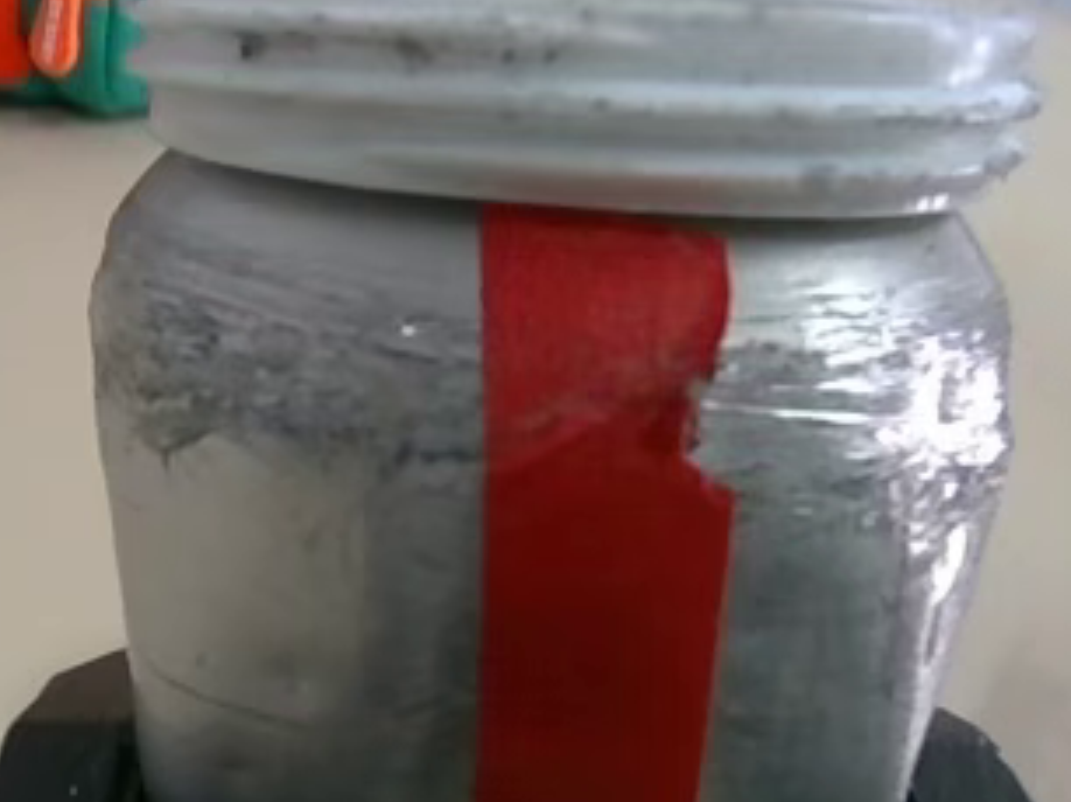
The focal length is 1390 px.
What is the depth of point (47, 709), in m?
0.079
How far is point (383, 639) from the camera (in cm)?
6.1
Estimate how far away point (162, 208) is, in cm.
6.5
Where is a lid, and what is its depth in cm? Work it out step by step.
Location: (694, 85)
Edges: (136, 63), (1035, 94)
Apparent span = sqrt((1035 - 136)**2 + (94 - 63)**2) = 900 px
True span ~ 4.1 cm
Depth = focal length * true span / apparent span = 1390 * 4.1 / 900 = 6.3 cm
